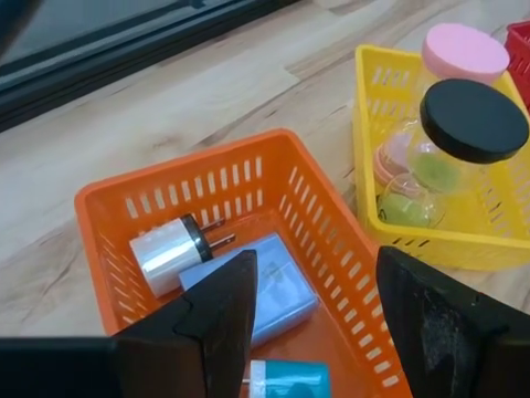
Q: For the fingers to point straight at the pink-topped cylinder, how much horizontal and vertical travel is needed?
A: Right 81 mm, then up 67 mm.
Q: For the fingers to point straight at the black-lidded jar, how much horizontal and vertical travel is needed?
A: Right 69 mm, then up 36 mm.
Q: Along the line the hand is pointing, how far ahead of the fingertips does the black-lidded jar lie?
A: 58 mm.
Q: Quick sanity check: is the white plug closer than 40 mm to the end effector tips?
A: No.
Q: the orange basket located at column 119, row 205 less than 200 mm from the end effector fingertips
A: Yes.
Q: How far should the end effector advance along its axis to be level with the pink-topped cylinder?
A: 101 mm.
